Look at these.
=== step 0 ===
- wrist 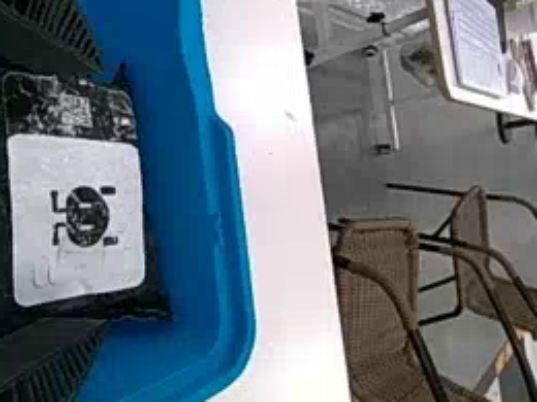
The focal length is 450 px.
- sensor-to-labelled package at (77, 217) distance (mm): 183
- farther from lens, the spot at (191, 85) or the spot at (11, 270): spot at (191, 85)
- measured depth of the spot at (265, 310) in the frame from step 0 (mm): 335
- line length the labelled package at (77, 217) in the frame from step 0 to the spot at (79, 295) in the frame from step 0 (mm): 32
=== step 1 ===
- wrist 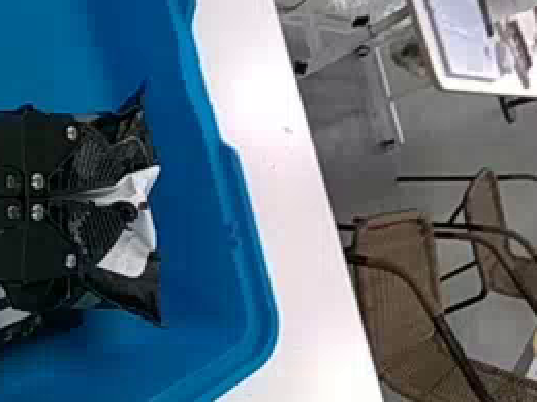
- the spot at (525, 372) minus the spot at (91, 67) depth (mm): 2737
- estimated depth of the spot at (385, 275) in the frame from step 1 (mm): 1154
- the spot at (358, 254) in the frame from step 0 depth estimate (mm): 1083
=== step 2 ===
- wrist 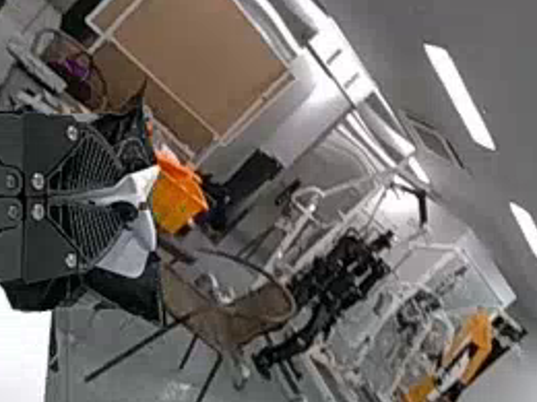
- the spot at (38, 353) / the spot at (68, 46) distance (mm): 2868
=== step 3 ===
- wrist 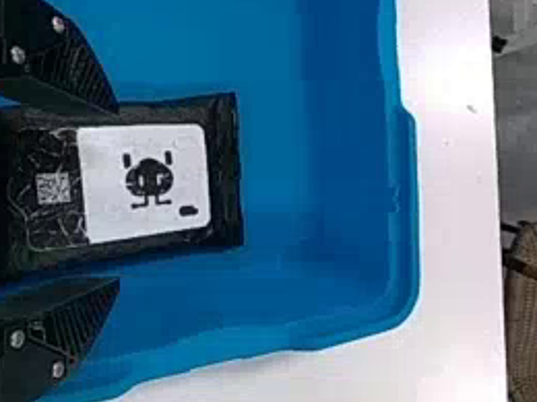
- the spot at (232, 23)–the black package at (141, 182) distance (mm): 121
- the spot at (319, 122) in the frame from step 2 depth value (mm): 5451
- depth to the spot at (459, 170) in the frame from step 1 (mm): 2791
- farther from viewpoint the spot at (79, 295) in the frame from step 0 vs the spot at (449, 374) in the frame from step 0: spot at (449, 374) in the frame from step 0
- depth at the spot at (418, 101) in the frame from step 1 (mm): 2541
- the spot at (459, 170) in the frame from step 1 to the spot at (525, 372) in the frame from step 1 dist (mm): 1468
